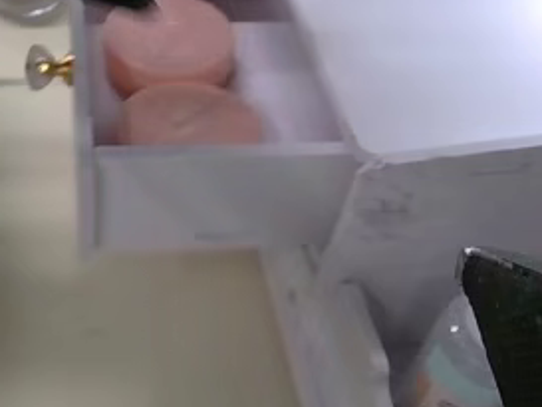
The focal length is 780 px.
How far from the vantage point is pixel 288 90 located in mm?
327

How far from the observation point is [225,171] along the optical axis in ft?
0.798

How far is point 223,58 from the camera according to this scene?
1.029ft

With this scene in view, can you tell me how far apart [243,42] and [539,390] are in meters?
0.272

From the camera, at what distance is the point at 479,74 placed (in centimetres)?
27.9

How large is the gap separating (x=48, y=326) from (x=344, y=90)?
0.514 feet

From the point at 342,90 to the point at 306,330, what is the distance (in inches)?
3.80

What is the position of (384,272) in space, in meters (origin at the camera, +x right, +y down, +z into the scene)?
(0.039, 0.024, 0.286)

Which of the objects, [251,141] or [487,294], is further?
[251,141]

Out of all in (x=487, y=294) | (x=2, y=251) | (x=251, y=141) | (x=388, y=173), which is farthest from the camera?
(x=2, y=251)

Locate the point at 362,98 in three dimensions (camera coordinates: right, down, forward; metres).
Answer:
(0.029, -0.034, 0.262)

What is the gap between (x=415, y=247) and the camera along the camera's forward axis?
279mm

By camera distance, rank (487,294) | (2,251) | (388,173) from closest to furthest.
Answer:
(487,294)
(388,173)
(2,251)

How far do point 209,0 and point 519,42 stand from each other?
0.135 meters

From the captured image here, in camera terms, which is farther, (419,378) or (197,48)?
(197,48)

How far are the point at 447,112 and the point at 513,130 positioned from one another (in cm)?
2.0

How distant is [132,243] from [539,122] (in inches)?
5.37

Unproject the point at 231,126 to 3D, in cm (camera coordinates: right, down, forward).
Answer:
(-1.5, -2.9, 29.1)

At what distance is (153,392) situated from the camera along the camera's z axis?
31.1 cm

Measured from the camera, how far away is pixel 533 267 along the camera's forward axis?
94mm

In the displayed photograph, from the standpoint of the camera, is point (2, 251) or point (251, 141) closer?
point (251, 141)

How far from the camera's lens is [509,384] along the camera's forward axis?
9.9cm

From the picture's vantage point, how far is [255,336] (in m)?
0.338
